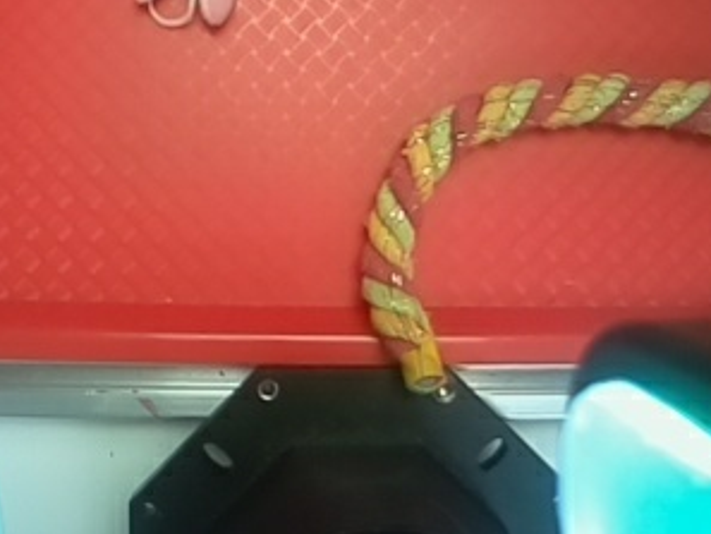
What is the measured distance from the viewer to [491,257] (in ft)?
0.947

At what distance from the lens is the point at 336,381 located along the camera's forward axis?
0.276m

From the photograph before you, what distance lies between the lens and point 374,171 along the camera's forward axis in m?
0.282

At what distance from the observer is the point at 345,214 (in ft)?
0.924

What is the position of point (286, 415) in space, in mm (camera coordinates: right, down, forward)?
(-23, 50, 273)

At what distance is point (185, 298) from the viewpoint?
0.909 feet

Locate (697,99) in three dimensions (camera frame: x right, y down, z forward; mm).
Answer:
(120, -58, 277)

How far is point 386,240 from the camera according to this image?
0.272m

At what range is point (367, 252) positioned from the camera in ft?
0.902

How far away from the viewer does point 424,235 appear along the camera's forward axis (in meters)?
0.285

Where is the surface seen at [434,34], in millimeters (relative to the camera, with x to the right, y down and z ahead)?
(29, -83, 281)

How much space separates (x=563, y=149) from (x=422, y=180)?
5.8 cm

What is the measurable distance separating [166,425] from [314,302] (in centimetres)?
6.8

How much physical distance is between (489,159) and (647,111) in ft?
0.186

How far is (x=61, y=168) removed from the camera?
0.269 m

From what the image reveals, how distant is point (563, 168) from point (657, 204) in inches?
1.47

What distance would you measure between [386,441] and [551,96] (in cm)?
13.0

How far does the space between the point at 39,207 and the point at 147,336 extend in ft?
0.197
